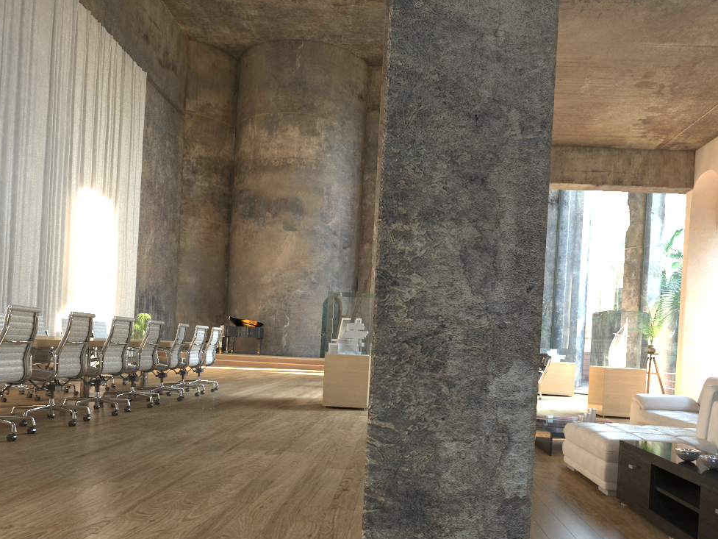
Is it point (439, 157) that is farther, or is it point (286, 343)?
point (286, 343)

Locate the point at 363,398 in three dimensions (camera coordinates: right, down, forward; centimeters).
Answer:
(6, 169, 837)

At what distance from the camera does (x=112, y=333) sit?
657 cm

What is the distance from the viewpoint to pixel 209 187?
2465cm

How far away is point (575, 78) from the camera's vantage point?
7269 millimetres

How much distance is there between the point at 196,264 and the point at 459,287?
76.1 ft

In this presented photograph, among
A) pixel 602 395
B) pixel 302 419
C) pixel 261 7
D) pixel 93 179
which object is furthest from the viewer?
pixel 261 7

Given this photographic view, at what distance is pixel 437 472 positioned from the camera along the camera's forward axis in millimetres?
1665

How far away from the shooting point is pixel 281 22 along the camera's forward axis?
2302 centimetres

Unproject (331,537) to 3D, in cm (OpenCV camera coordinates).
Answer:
(-12, 117, 273)

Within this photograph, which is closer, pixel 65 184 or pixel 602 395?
pixel 602 395

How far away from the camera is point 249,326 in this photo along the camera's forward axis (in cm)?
2247

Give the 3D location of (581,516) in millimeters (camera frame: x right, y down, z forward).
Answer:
(1192, 1313, 3302)

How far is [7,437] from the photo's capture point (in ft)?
15.5

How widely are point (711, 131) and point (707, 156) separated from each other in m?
0.52

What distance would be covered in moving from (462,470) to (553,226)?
1494 cm

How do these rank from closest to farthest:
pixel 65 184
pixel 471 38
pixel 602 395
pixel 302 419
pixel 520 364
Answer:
pixel 520 364, pixel 471 38, pixel 302 419, pixel 602 395, pixel 65 184

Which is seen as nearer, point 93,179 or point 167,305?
point 93,179

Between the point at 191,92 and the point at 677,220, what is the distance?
28.5 m

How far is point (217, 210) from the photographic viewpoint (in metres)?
24.8

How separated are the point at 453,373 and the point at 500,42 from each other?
882 mm

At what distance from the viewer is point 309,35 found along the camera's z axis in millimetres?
23830

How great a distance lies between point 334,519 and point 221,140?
23488 millimetres
